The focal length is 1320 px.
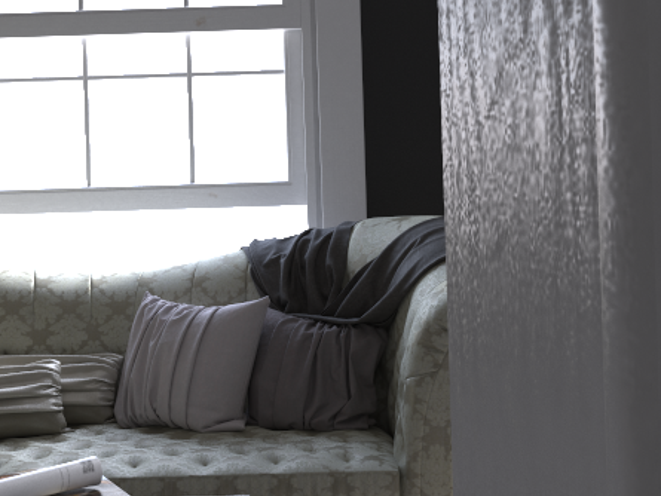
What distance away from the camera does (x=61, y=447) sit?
164 inches

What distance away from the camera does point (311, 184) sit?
17.5 ft

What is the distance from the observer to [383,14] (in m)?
5.43

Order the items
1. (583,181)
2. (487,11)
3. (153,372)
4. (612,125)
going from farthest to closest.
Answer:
(153,372)
(487,11)
(583,181)
(612,125)

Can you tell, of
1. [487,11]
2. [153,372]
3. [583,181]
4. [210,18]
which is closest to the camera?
[583,181]

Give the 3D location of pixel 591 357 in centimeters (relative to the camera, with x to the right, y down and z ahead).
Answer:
(4, 2, 22)

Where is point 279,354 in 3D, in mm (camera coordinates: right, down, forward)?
(-170, 356, 4431)

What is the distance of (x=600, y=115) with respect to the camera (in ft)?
0.66

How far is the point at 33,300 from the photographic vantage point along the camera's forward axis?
189 inches

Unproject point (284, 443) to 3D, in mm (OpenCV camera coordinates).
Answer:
(-146, 617, 4186)

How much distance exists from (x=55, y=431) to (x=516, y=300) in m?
4.26

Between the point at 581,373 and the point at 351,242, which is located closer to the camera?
the point at 581,373

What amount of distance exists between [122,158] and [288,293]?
3.75 feet

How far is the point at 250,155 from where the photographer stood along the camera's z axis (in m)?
5.41

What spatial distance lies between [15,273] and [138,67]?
41.5 inches

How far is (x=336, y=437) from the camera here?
13.8 ft

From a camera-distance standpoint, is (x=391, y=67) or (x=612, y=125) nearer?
(x=612, y=125)

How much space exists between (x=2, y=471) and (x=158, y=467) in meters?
0.46

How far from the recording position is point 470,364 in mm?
274

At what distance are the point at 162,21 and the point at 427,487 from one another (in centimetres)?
240

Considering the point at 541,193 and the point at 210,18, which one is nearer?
the point at 541,193

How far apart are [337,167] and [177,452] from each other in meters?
1.63

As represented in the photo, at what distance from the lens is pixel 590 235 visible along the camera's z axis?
219 millimetres
